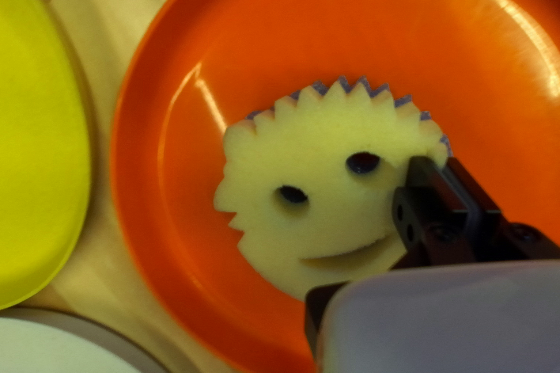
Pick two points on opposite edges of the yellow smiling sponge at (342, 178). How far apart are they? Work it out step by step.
Real span ≈ 9.3 cm
Edges: (243, 231), (439, 128)
Span in pixels = √((439 − 243)² + (231 − 128)²) = 221 px
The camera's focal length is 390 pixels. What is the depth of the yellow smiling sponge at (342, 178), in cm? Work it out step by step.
Distance = focal length × real span ÷ span in pixels = 390 × 9.3 ÷ 221 = 16.4 cm
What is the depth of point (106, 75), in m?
0.205
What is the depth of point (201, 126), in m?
0.206
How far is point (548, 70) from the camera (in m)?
0.172
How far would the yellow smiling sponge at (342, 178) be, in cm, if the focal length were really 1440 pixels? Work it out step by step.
Distance = focal length × real span ÷ span in pixels = 1440 × 9.3 ÷ 221 = 60.6 cm
